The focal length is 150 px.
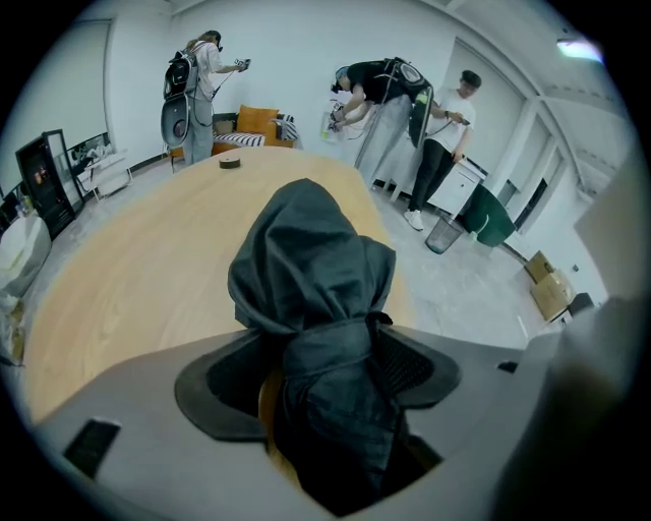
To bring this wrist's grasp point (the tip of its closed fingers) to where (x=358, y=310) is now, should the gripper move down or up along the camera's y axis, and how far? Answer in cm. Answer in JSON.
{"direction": "up", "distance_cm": 1.9}

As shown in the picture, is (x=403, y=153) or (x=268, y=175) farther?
(x=403, y=153)

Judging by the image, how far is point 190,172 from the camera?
266 millimetres

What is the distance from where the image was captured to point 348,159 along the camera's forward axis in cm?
169.9

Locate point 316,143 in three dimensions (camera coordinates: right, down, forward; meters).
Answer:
(-0.080, -1.198, 1.416)

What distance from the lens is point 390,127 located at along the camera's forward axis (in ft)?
2.63

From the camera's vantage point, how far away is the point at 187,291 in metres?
0.11

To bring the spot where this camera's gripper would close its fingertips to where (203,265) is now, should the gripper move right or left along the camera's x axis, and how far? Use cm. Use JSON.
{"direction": "left", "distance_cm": 12.7}

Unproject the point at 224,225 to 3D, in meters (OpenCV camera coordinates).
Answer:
(-0.126, -0.039, 0.171)

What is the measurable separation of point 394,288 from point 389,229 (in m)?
1.09

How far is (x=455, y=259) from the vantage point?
1.06m

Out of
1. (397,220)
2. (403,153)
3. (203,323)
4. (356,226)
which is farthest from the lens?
(403,153)

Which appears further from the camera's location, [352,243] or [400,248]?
[400,248]

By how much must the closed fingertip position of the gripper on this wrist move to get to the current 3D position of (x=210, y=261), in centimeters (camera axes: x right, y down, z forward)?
(-12.3, -4.9, 2.3)

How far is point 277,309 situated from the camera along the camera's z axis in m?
0.09

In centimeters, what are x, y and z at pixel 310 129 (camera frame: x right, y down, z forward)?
(-16.4, -152.1, 152.6)

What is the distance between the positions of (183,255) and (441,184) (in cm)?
206.5

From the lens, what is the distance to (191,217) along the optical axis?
6.62 inches

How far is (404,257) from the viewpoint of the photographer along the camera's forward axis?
918 millimetres

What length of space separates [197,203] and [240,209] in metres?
0.08

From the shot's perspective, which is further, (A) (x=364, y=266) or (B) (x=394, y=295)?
(B) (x=394, y=295)

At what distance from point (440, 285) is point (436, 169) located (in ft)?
3.46

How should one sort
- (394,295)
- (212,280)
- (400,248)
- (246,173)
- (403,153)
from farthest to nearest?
(403,153) → (400,248) → (246,173) → (394,295) → (212,280)

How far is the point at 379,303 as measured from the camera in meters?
0.10

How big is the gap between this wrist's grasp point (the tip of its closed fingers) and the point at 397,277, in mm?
100

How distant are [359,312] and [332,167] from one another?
0.48 m

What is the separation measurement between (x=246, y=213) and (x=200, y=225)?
6.3 centimetres
